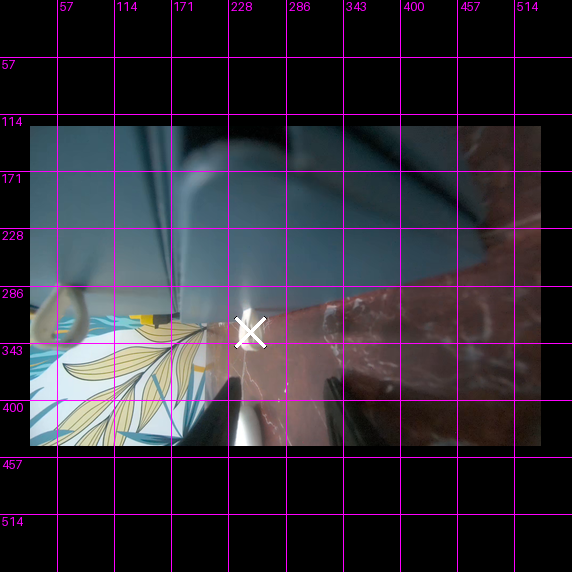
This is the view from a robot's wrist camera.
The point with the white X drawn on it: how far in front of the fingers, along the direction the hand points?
1.3 cm.
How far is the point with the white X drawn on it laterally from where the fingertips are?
Left: 1.7 cm.
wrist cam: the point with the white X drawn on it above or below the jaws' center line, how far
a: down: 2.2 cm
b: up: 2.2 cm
b
